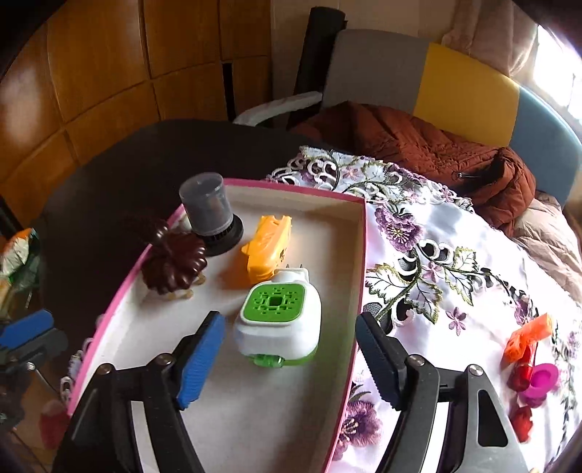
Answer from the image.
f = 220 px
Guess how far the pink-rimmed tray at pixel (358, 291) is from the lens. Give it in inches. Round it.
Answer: 6 in or so.
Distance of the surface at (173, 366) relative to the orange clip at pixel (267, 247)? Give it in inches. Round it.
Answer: Just about 5 in.
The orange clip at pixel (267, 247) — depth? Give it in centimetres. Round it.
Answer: Close to 18 cm.
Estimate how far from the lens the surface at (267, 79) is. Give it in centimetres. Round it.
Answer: I'd estimate 104 cm.
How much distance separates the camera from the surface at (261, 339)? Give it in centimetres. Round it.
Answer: I'd say 11 cm.
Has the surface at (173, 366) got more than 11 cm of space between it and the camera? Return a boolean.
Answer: false
